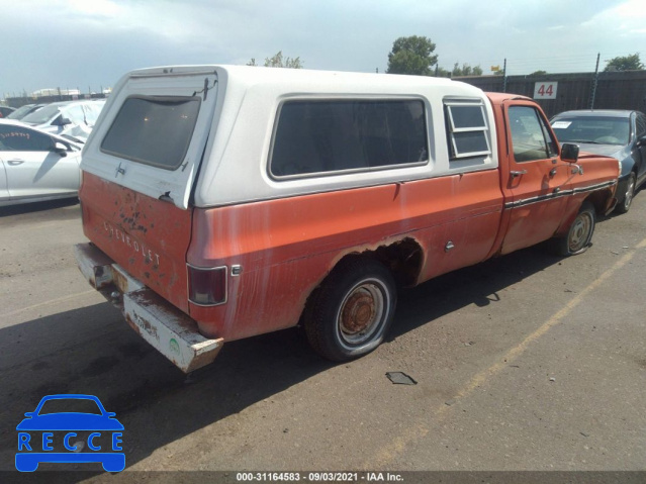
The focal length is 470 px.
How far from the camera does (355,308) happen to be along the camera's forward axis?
349 centimetres

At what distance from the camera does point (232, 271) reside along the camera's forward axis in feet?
8.42

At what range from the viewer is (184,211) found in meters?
2.57

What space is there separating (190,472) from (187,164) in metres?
1.67

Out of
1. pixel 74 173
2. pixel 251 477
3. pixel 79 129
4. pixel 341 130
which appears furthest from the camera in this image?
pixel 79 129

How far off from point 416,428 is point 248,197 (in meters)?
1.73

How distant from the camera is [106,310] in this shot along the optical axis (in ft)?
14.4

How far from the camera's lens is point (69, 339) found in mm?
3866

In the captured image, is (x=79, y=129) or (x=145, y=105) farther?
(x=79, y=129)

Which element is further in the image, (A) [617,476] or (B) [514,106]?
(B) [514,106]

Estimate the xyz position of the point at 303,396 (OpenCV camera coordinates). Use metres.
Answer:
(-0.13, 1.04, 3.18)

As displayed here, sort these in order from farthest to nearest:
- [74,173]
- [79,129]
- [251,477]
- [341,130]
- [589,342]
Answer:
[79,129] → [74,173] → [589,342] → [341,130] → [251,477]

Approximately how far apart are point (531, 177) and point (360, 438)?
10.0 feet

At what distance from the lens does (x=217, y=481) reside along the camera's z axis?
2471 millimetres

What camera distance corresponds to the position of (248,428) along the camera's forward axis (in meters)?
2.87

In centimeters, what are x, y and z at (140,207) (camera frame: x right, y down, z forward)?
(-115, -22, 296)

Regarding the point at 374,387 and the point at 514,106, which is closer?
the point at 374,387

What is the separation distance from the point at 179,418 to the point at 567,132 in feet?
27.0

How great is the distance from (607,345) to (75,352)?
4260 mm

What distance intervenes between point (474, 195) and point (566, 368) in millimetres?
1514

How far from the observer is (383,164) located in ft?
11.0

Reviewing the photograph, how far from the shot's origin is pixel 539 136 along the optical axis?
4.73 metres

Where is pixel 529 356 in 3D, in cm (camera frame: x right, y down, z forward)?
(162, 90, 371)
